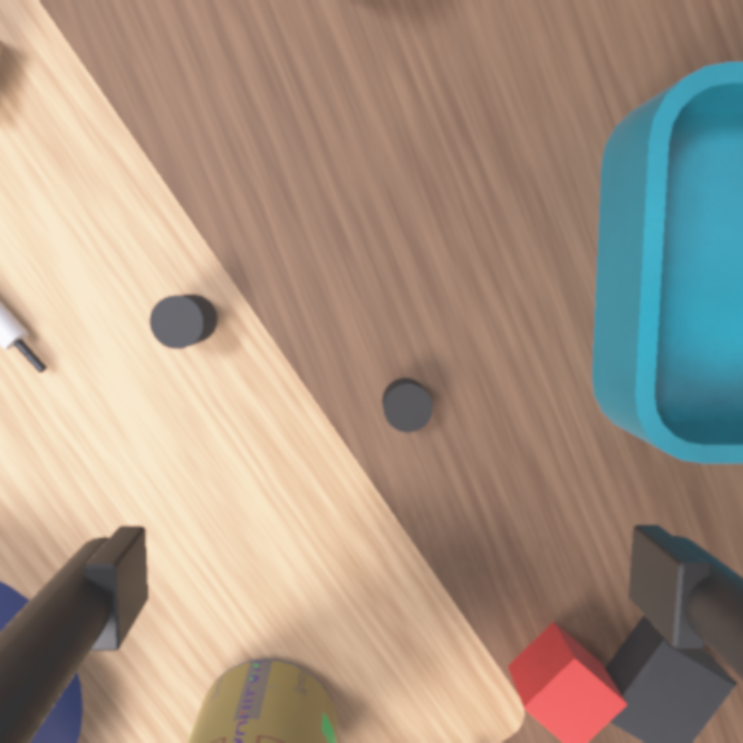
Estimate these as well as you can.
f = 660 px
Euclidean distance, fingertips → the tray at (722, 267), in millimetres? 176 millimetres in a straight line.
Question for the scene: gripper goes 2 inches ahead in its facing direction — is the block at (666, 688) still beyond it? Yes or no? Yes.
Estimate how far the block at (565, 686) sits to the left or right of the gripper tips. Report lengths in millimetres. I'd say 69 millimetres to the right.
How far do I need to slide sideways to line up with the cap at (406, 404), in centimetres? Approximately 1.4 centimetres to the right.
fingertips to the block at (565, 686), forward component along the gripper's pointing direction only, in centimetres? Roughly 9.1 centimetres ahead of the tips.
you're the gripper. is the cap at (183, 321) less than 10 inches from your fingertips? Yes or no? Yes.
